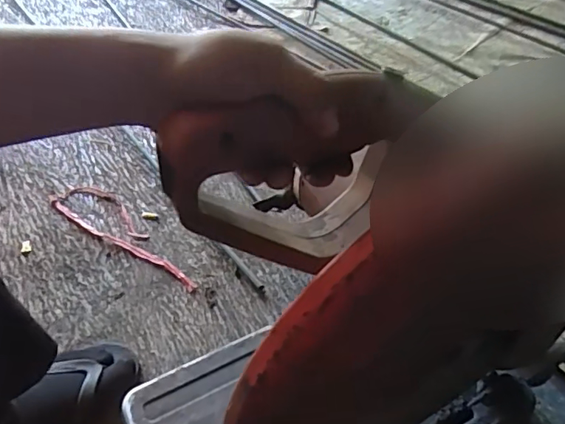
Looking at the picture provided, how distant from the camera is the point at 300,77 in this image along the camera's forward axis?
25.5cm

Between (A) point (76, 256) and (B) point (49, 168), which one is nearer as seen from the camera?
(A) point (76, 256)

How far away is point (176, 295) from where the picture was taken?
798 millimetres

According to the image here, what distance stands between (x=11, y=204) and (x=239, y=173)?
0.833 meters

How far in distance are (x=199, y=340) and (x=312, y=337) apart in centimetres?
51.3

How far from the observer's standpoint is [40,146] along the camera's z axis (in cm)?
105.4

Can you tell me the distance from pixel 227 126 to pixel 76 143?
2.980ft

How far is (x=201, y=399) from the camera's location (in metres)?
0.609

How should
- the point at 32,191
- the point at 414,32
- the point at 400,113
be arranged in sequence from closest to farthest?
the point at 400,113, the point at 32,191, the point at 414,32

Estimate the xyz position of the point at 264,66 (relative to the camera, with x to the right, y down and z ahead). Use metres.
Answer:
(-0.009, -0.072, 0.251)

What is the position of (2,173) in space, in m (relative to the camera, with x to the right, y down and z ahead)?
(-0.564, -0.077, 1.005)

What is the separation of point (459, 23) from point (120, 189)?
1007 mm

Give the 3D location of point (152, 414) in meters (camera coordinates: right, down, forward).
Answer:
(-0.155, 0.242, 0.600)

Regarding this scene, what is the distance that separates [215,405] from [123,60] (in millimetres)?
462

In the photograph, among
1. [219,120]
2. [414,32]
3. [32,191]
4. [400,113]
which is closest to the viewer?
[219,120]

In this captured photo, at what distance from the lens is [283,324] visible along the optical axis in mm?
265

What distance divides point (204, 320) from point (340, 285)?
551 mm

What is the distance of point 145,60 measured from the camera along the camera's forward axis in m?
0.259

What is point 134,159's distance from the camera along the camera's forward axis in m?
1.045

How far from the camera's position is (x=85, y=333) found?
2.480ft

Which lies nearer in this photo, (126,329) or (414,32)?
(126,329)

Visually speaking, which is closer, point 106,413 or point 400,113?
point 400,113

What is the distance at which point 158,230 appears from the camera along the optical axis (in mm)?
899
